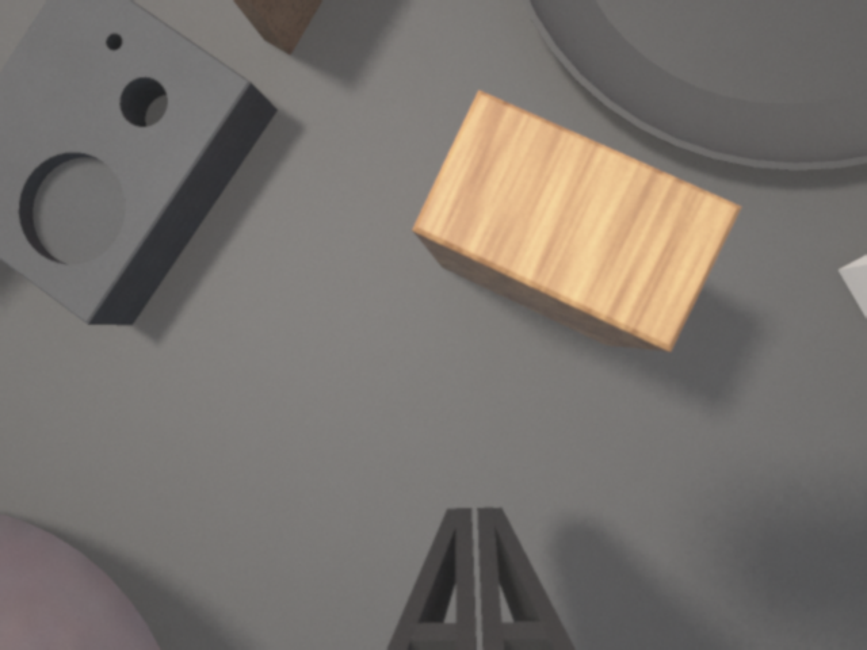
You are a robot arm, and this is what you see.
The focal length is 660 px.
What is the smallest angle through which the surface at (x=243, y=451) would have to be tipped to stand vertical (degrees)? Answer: 90
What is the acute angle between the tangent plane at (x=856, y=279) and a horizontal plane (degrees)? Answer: 90
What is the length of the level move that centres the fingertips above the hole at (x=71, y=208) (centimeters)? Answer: 11.5
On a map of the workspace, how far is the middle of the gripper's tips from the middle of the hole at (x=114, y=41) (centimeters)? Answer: 13.4
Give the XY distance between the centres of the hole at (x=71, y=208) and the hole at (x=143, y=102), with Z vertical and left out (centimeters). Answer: 3.0
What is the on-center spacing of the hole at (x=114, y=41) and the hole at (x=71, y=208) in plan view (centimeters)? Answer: 4.0
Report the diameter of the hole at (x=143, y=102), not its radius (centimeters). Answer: 1.2
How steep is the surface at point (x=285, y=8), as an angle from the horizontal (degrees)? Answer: 90
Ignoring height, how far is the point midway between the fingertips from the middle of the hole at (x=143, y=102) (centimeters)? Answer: 11.8
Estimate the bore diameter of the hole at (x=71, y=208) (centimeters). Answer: 2.7
